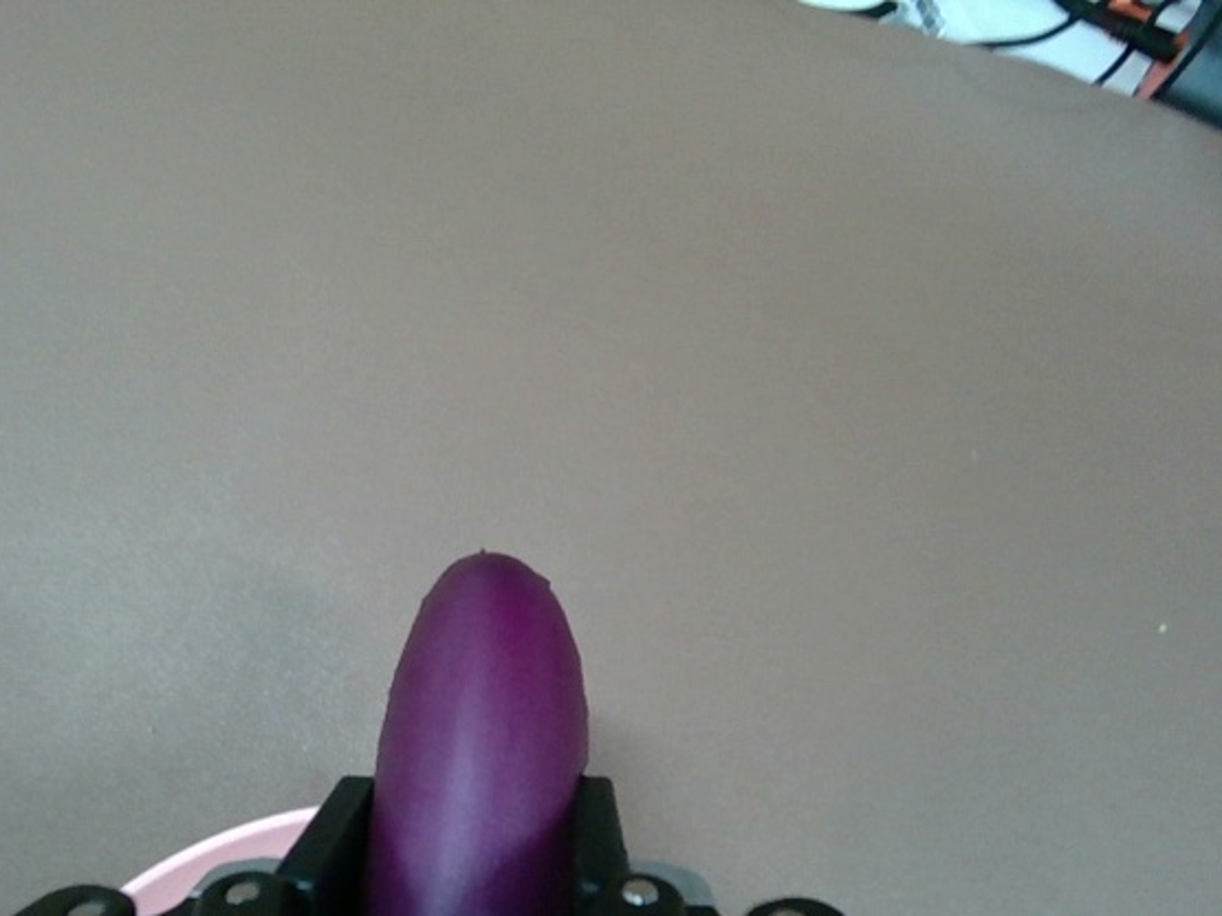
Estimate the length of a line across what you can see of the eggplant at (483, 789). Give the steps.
Real span ~ 3.3 cm
Endpoints: (374, 778), (573, 799)
Span in pixels = sqrt((573 - 374)**2 + (799 - 778)**2) = 200 px
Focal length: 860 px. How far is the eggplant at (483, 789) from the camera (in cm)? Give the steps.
Distance from the camera = focal length * real span / span in pixels = 860 * 3.3 / 200 = 14.2 cm
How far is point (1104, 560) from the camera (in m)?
0.277
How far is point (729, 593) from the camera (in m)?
0.263
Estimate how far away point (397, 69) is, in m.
0.324
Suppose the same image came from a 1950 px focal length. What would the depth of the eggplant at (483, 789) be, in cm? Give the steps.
Distance from the camera = focal length * real span / span in pixels = 1950 * 3.3 / 200 = 32.2 cm
